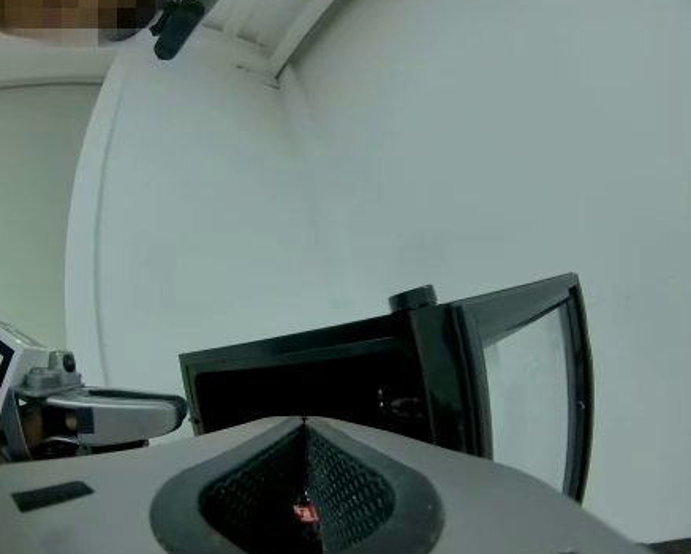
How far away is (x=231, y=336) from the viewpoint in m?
0.753

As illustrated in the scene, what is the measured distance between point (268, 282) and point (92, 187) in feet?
2.510

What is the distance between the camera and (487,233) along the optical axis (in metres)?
0.738

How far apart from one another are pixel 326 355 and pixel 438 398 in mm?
127

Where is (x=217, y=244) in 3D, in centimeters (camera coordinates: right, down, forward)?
(-47.7, -13.3, 81.9)

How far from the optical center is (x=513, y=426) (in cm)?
66.1

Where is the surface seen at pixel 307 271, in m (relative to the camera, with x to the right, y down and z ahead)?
(-0.170, -0.027, 1.070)

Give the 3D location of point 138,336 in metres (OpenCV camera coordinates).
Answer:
(-0.626, 0.169, 0.545)

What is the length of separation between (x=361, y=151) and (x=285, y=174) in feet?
1.304

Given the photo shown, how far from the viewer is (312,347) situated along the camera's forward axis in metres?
0.260

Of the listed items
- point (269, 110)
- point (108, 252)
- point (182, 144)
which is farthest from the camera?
point (269, 110)

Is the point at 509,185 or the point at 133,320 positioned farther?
the point at 509,185

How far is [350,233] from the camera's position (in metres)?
1.064

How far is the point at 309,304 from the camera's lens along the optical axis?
3.356 ft

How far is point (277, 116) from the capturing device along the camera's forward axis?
1.281 m

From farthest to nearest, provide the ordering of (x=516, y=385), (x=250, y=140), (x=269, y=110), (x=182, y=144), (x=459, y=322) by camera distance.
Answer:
(x=269, y=110) → (x=250, y=140) → (x=182, y=144) → (x=516, y=385) → (x=459, y=322)

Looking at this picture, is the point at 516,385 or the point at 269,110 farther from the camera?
the point at 269,110

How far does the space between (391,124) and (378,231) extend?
472 mm

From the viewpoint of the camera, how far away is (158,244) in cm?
66.9

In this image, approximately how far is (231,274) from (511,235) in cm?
95.3

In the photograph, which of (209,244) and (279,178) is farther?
(279,178)

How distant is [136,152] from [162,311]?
66.1 cm

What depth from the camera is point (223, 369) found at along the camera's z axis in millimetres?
298
